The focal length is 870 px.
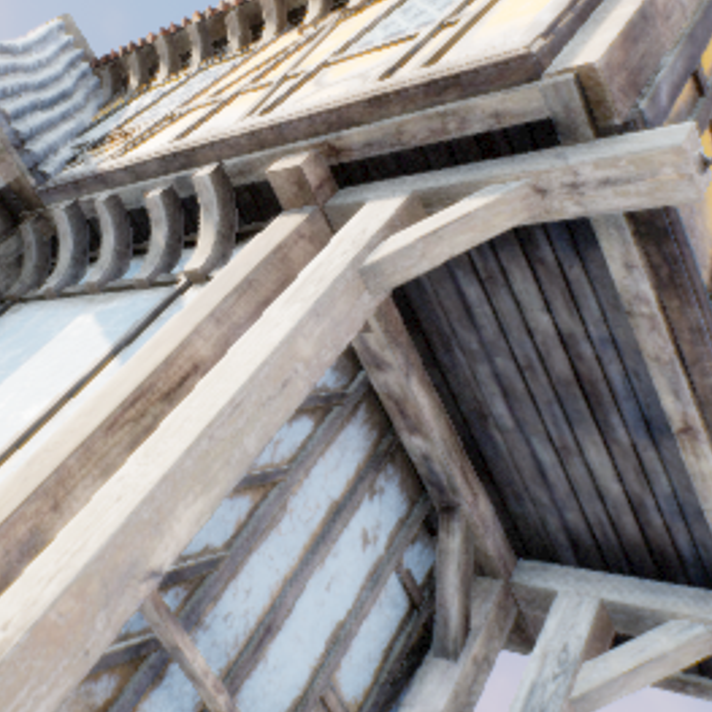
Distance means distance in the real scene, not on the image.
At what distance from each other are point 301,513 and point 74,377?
1.45m

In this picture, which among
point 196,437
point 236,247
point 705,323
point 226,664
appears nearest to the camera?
point 196,437

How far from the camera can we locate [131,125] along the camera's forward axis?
22.2 feet

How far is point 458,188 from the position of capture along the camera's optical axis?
403 centimetres

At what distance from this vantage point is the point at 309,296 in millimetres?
3637

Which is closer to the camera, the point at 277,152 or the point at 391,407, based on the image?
the point at 277,152

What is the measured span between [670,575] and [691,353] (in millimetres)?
1616

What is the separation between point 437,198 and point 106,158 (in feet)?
9.54

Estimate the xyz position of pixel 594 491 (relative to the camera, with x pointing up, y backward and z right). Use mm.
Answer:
(-709, -5242, 1286)

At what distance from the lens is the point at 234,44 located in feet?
25.5

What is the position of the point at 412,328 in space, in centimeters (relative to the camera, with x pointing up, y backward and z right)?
(18, -511, 30)

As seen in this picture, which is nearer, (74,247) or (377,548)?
(377,548)

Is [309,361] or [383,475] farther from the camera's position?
[383,475]

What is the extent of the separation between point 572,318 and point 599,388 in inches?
17.5

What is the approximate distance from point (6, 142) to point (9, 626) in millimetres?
4487

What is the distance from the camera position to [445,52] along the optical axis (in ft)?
14.4

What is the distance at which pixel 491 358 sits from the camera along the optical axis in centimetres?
496

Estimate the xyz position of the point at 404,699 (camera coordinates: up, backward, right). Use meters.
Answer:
(-1.92, -5.41, 0.23)

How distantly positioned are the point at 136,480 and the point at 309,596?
2225 mm

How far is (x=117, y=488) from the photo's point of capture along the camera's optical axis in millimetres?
2993

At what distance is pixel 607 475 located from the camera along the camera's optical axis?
16.8 feet

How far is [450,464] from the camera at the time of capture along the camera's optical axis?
540 centimetres

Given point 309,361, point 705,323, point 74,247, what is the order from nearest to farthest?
point 309,361, point 705,323, point 74,247
